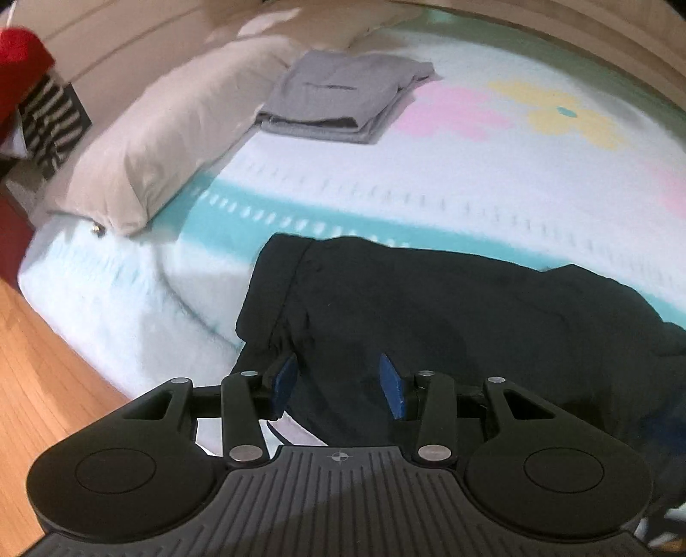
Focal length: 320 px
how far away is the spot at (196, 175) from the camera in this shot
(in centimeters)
About 37.4 cm.

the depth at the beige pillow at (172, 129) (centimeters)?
About 31.6 cm.

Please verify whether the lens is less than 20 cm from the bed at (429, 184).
No.

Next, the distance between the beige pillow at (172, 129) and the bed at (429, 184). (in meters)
About 0.310 m.

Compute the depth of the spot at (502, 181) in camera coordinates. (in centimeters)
About 33.9 cm.

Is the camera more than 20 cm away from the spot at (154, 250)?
Yes.

